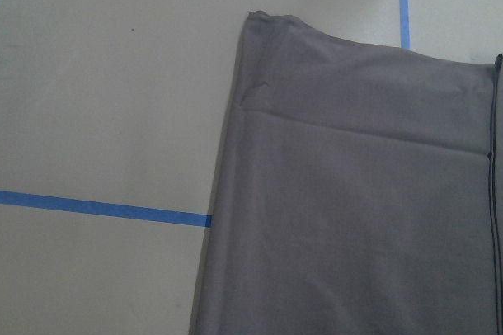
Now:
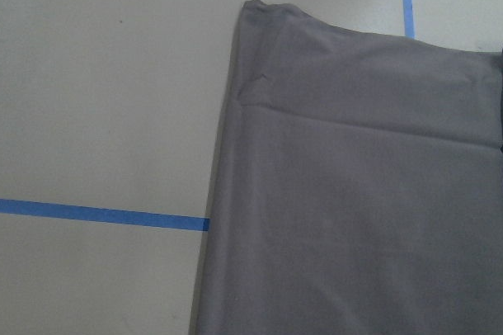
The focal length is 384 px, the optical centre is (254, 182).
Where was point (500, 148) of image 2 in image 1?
[487, 154]
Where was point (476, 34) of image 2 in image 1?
[469, 46]
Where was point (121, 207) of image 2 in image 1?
[130, 203]
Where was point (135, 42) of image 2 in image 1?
[146, 49]
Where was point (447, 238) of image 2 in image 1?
[435, 239]
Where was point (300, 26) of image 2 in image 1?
[301, 37]
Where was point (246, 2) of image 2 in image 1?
[250, 13]
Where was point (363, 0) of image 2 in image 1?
[361, 12]
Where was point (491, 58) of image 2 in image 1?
[484, 69]
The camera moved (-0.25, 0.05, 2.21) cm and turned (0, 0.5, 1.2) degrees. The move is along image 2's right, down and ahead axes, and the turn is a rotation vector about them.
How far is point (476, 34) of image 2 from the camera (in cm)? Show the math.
Match in image 1: (469, 46)
Lens distortion: small
Corrected for the turn = (469, 46) rotated by (0, -0.5, -1.2) degrees = (462, 42)
Parallax in x = 462 - 476 = -14 px
Pixels from centre = 462 - 254 = 208 px
Depth = (focal length * move right - pixels from centre * move ahead) / parallax = (384 * (-0.25) - 208 * 2.21) / (-14) = (-96 - 459.68) / (-14) = -555.68 / (-14) = 39.7 cm
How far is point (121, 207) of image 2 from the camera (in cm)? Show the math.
Match in image 1: (130, 203)
Lens distortion: small
Corrected for the turn = (130, 203) rotated by (0, -0.5, -1.2) degrees = (127, 206)
Parallax in x = 127 - 121 = 6 px, too small to triangulate
Depth ~ 28.8 cm
